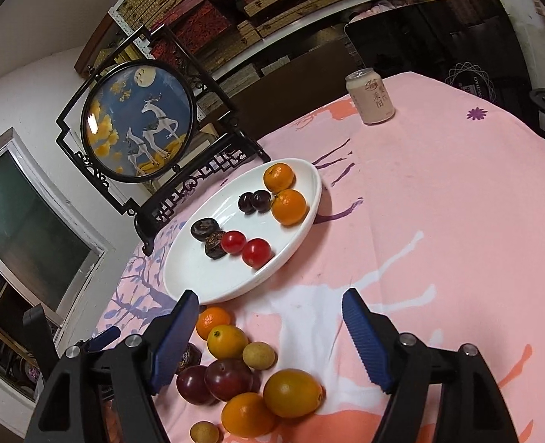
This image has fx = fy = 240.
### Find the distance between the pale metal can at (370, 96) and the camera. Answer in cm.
32

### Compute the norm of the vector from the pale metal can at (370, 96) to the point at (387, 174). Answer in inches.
7

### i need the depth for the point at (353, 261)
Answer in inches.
8

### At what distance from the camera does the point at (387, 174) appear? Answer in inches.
10

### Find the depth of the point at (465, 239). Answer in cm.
14

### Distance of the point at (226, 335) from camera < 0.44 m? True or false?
true

